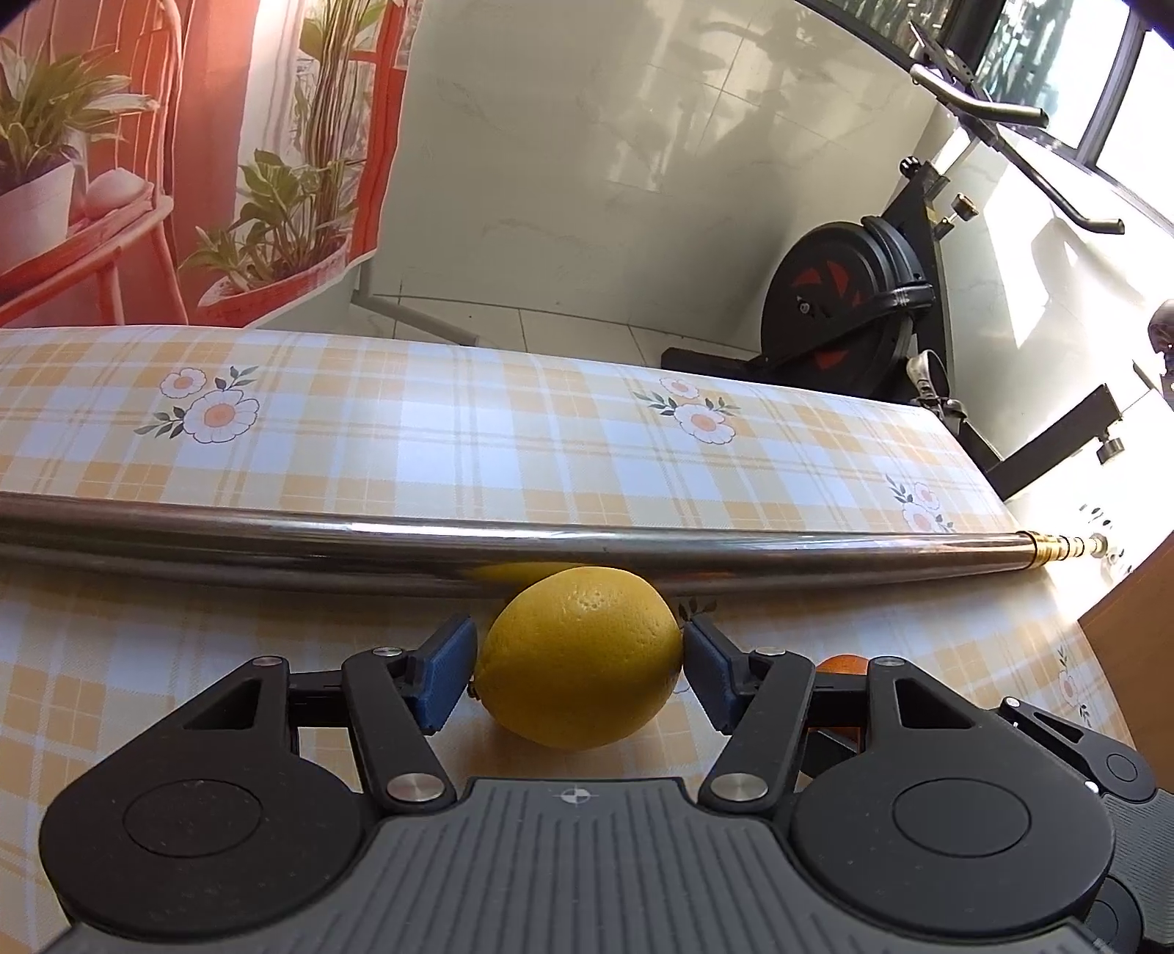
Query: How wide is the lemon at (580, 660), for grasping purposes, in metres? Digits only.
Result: 0.055
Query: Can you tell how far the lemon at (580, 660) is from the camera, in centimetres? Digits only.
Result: 12.8
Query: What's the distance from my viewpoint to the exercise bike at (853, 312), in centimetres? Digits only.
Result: 96.9
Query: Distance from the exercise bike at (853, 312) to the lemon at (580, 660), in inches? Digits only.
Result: 43.0
